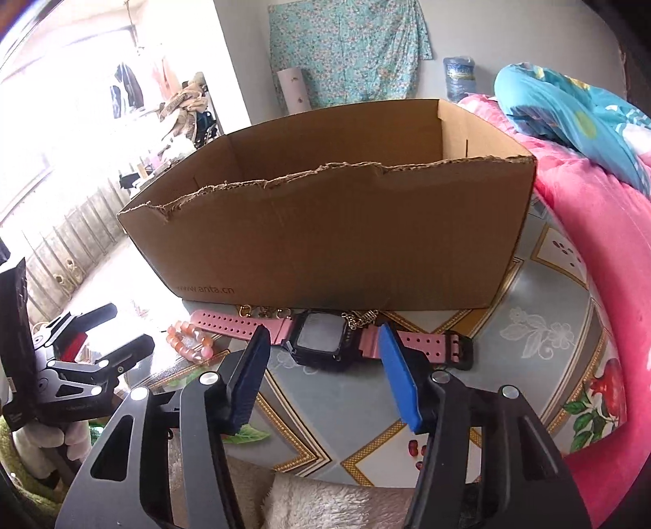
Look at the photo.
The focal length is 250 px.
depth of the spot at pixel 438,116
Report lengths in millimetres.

234 mm

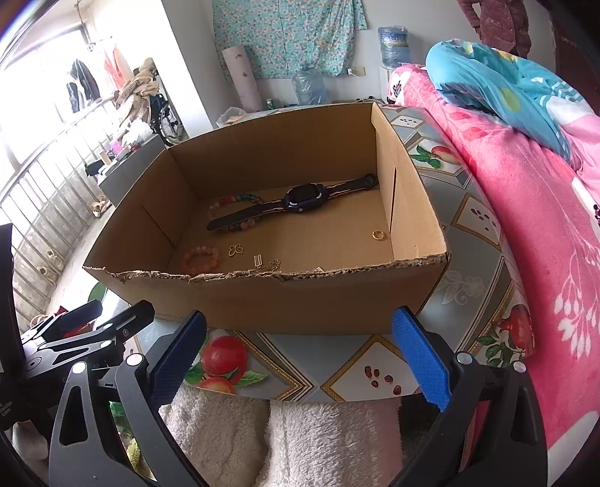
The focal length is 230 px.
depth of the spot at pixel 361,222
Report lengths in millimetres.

260 mm

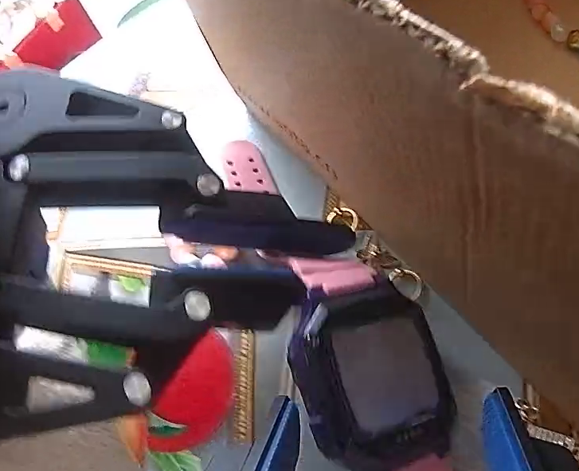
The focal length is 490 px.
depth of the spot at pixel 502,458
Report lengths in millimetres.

82 mm

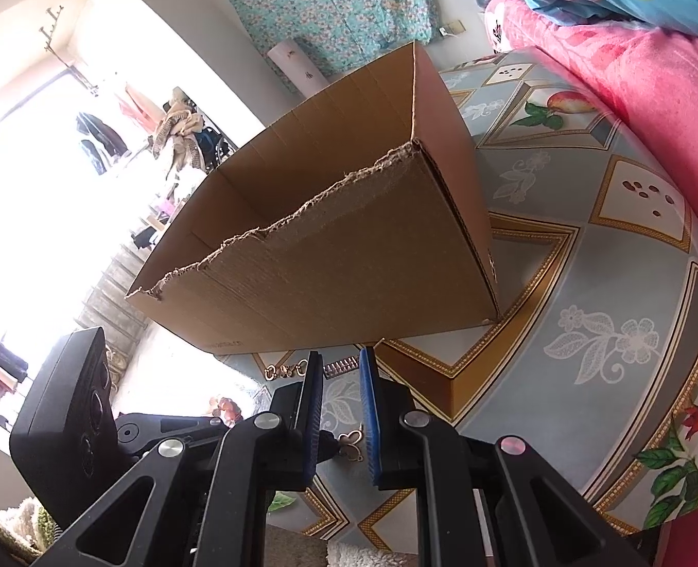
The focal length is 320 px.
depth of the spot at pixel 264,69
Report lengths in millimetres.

1781 mm

